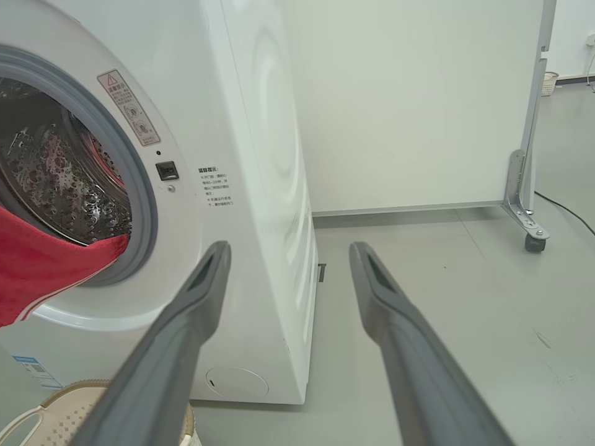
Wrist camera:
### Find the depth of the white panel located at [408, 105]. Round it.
The range from the camera to the white panel located at [408, 105] is 0.83 m.

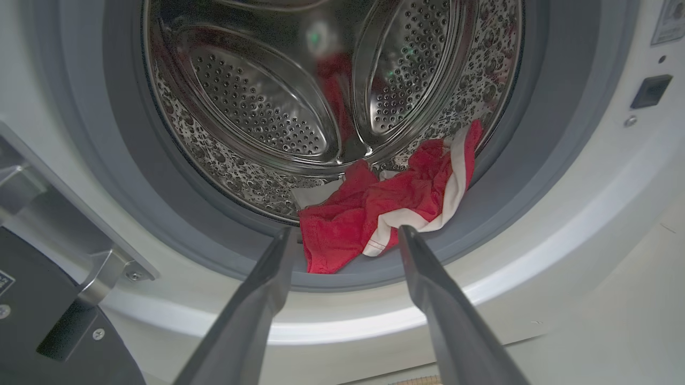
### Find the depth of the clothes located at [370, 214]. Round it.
The range from the camera to the clothes located at [370, 214] is 0.28 m.

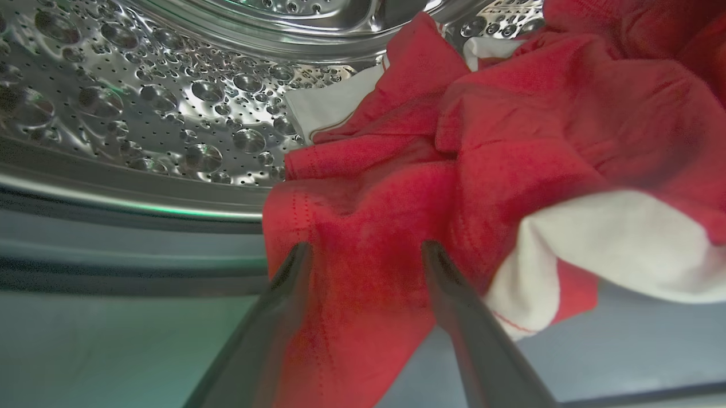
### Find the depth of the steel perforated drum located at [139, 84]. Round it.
The range from the camera to the steel perforated drum located at [139, 84] is 0.22 m.

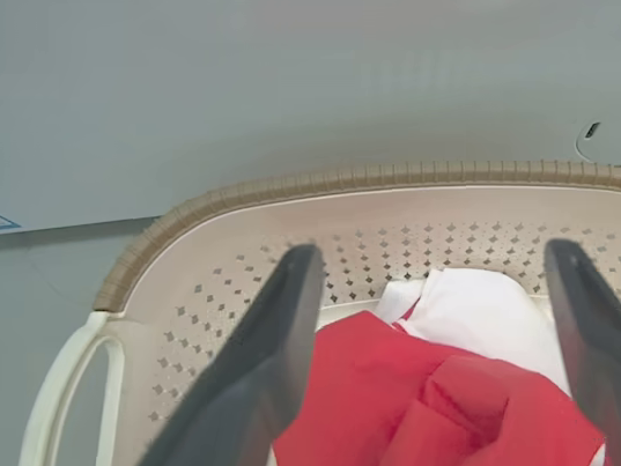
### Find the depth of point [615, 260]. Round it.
The range from the camera to point [615, 260] is 0.27 m.

